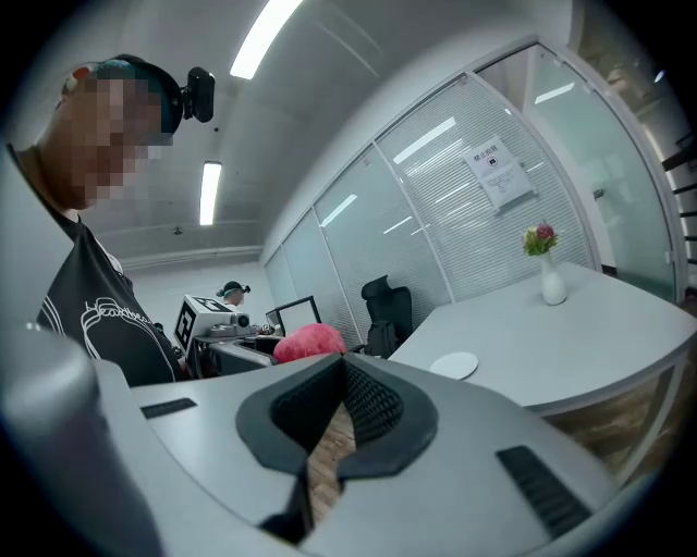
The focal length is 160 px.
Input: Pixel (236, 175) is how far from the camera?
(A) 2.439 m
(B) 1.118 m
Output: A
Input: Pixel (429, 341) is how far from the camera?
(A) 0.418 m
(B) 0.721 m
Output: B
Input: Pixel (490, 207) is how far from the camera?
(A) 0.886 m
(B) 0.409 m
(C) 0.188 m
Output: A
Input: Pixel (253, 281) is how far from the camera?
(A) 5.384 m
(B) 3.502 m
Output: B
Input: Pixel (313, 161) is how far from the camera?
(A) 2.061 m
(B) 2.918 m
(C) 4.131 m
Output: A
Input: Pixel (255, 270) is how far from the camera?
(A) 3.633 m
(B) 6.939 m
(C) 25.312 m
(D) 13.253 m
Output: A
